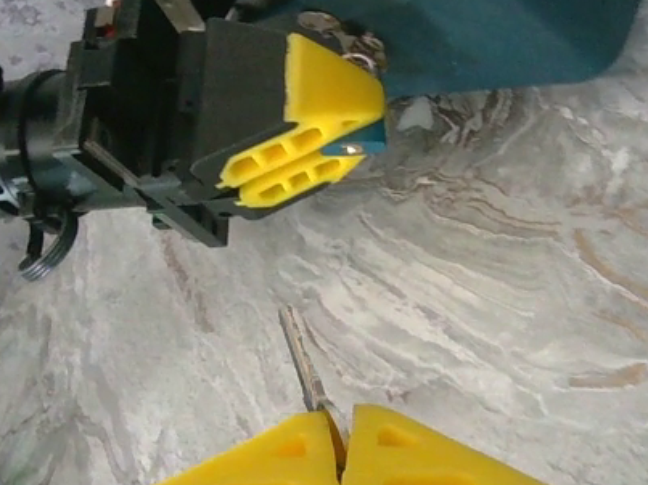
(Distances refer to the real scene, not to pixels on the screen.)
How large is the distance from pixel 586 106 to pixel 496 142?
0.04 meters

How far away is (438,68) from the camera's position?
0.779 feet

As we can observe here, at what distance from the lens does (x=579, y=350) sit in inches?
7.71

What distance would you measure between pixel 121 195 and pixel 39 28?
61.3 cm

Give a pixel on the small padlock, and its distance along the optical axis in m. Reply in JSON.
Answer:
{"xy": [367, 140], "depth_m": 0.224}

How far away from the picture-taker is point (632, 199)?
0.20 metres

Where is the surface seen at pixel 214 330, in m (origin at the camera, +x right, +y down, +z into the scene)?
(-0.060, 0.048, 0.352)

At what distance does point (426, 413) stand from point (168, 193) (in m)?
0.12

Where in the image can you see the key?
[301,360]

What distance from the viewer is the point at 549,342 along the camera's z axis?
0.671ft

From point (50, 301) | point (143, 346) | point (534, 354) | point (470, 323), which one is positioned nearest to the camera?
point (534, 354)

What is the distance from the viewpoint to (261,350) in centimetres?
31.5

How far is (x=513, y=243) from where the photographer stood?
0.23 meters

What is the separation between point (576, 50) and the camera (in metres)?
0.19

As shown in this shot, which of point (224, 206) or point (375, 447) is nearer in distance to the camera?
point (375, 447)

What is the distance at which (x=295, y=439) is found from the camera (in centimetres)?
8.4

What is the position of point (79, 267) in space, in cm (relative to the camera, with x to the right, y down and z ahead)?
(-20.8, 2.1, 53.9)

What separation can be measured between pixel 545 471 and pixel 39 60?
2.437 feet

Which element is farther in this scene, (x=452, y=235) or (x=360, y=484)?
(x=452, y=235)
